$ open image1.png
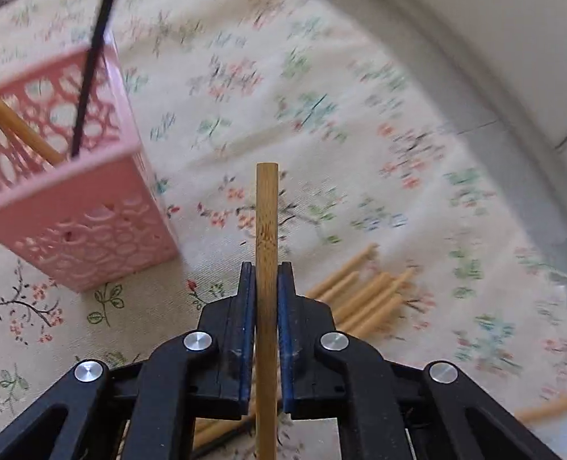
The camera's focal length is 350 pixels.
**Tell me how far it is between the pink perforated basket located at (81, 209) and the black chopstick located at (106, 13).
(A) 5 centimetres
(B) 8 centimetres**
(B) 8 centimetres

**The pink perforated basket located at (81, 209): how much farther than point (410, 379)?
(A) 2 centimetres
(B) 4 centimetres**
(B) 4 centimetres

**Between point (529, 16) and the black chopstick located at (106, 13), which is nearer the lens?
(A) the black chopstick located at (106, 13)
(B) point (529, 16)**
(A) the black chopstick located at (106, 13)

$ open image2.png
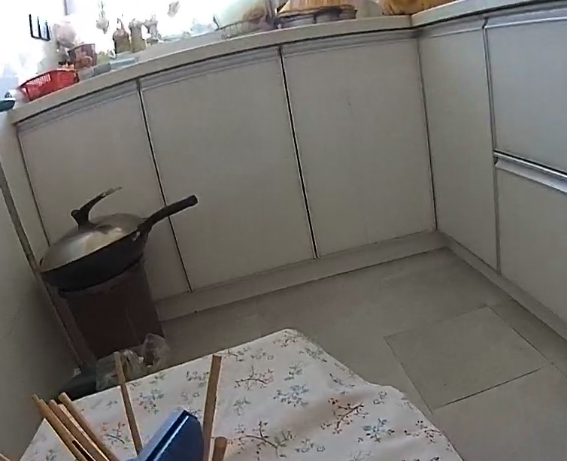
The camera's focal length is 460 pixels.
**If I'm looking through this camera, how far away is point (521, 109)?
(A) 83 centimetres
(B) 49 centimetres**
(A) 83 centimetres

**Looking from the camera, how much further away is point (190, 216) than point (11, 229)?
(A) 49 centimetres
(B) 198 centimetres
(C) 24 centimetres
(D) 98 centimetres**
(C) 24 centimetres

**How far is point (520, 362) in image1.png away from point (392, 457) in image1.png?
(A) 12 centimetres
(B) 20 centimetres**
(B) 20 centimetres

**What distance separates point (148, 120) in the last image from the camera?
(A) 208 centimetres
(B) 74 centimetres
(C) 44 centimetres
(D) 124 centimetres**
(D) 124 centimetres

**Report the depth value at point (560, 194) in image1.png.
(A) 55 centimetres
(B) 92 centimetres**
(A) 55 centimetres

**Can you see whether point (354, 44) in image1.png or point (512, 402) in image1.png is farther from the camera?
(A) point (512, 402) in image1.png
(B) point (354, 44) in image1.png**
(B) point (354, 44) in image1.png

